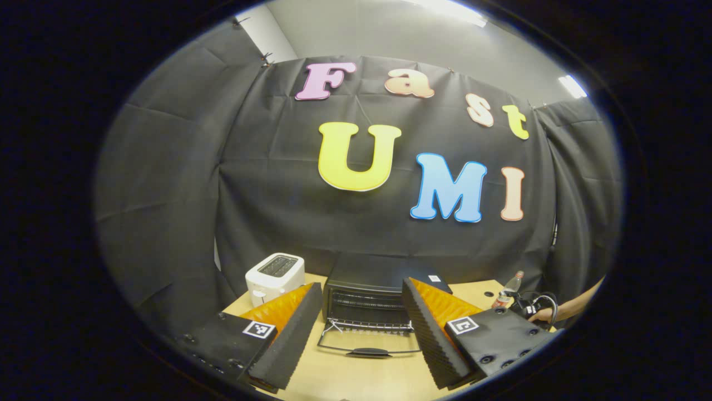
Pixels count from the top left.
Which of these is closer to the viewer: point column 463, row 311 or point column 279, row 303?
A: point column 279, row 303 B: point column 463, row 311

B: point column 463, row 311

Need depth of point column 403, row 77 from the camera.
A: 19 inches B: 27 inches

B: 27 inches

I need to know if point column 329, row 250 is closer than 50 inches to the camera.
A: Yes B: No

A: Yes

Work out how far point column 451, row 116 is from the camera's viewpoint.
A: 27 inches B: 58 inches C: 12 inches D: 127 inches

A: 27 inches

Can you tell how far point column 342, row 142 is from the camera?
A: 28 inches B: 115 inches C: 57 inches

A: 28 inches

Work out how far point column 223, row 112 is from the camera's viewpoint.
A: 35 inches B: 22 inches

B: 22 inches

